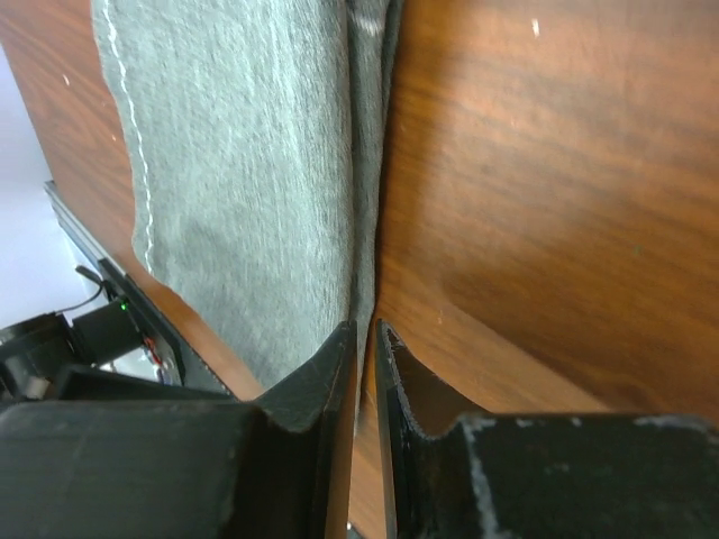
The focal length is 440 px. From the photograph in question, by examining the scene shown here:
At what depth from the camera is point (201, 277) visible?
0.32 metres

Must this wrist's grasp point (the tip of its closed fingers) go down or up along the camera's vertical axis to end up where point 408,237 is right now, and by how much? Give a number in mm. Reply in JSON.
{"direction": "up", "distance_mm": 32}

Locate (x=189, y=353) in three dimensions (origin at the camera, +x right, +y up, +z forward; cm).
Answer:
(-18.5, -7.9, 45.4)

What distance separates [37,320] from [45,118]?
0.23m

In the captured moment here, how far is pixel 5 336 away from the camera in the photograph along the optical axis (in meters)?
0.43

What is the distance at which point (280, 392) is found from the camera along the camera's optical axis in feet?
0.29

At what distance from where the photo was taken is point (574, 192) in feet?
0.37

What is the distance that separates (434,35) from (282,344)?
19.6 centimetres

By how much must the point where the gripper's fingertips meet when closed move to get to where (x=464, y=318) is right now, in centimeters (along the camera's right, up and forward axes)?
(3.6, 0.3, 0.9)

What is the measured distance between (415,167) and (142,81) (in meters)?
0.21

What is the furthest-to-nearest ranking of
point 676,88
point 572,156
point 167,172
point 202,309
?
1. point 202,309
2. point 167,172
3. point 572,156
4. point 676,88

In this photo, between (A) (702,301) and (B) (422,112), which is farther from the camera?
(B) (422,112)

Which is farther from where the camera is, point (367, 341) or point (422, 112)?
point (367, 341)

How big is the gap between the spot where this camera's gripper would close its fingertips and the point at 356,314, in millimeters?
36

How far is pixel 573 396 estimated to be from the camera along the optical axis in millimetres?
139

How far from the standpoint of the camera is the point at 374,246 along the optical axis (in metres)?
0.18

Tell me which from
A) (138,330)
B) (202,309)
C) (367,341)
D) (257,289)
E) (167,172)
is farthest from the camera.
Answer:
(138,330)

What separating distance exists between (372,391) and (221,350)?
201 mm

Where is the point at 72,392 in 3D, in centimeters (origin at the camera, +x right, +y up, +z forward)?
(-14.9, -5.8, 21.9)

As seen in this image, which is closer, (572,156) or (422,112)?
(572,156)

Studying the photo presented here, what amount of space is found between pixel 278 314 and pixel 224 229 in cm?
5.9

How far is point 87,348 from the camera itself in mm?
474

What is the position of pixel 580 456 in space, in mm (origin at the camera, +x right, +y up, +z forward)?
(15, -13, 32)

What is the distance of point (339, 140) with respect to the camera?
0.13 meters

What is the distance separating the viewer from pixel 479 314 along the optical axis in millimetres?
153

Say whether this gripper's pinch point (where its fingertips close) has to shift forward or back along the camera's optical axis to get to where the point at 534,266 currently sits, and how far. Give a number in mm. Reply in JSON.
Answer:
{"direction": "back", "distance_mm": 19}
